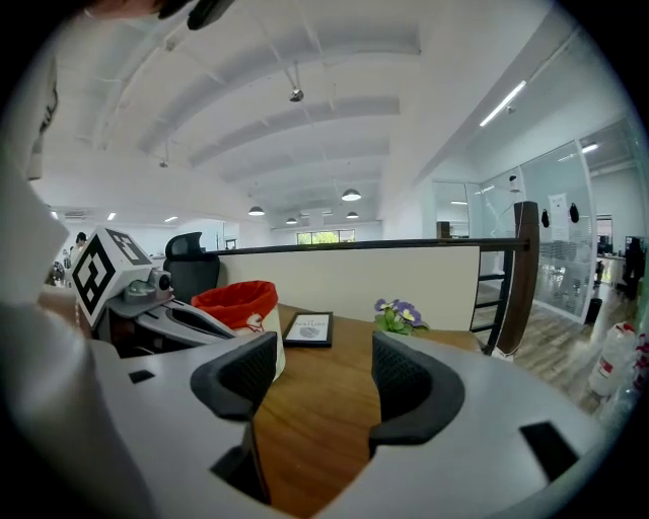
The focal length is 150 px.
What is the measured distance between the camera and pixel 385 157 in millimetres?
3820

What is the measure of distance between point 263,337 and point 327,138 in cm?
433.1

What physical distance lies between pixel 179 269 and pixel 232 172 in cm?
483.6

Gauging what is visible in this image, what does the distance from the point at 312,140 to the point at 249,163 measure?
203.6 centimetres

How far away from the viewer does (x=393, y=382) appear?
0.06 metres

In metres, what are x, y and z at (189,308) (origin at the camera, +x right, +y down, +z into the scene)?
(-0.161, 0.065, 0.146)

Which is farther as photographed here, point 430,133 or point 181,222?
point 181,222

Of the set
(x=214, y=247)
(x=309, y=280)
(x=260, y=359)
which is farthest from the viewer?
(x=214, y=247)

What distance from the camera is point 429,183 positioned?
2.81m

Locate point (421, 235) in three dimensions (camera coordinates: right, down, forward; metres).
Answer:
(2.140, -0.430, 2.936)

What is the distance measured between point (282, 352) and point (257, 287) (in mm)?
175

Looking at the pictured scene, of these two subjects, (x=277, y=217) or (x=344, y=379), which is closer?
(x=344, y=379)

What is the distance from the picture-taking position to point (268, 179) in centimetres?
484.7

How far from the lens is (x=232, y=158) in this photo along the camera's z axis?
11.624 ft

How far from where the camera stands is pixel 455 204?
2.79 meters

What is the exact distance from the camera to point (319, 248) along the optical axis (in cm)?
77.0

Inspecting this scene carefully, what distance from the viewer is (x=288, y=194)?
18.529ft

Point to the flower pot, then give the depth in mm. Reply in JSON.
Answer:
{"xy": [397, 314], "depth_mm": 294}
